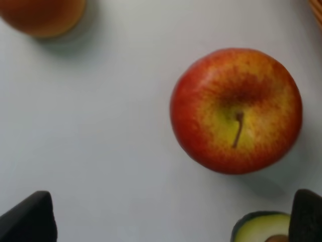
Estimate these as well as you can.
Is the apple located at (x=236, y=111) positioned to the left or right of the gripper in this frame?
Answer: right
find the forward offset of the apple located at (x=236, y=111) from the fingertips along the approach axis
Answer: around 5.8 centimeters
